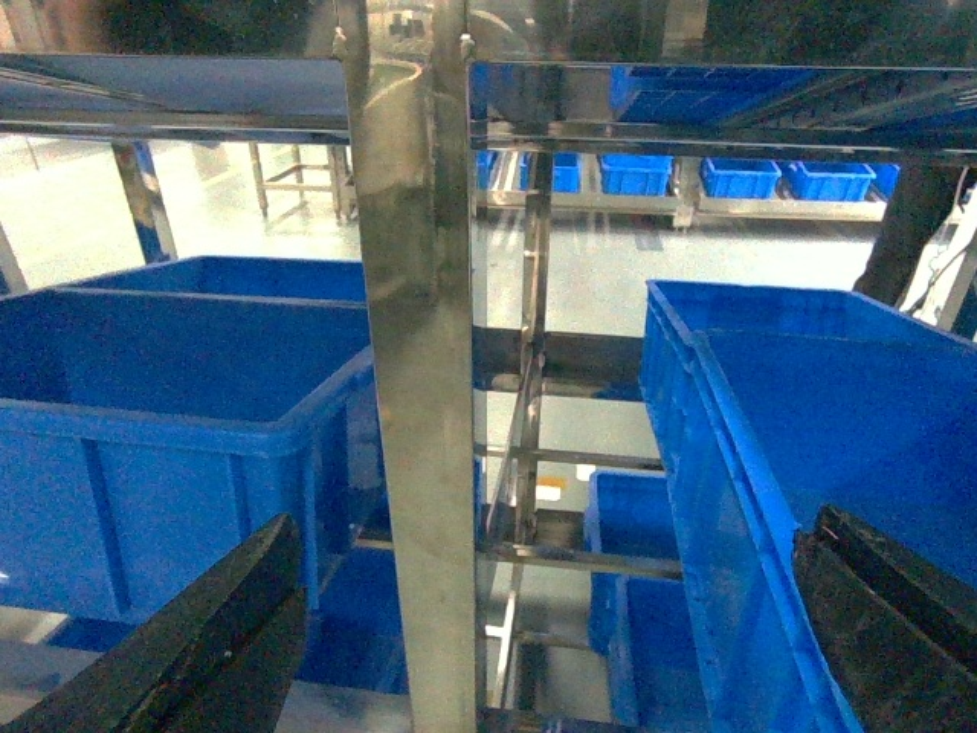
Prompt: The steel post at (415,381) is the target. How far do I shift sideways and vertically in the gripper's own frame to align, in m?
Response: Left 0.039m and down 0.044m.

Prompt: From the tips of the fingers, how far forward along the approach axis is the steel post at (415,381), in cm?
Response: 11.9cm.

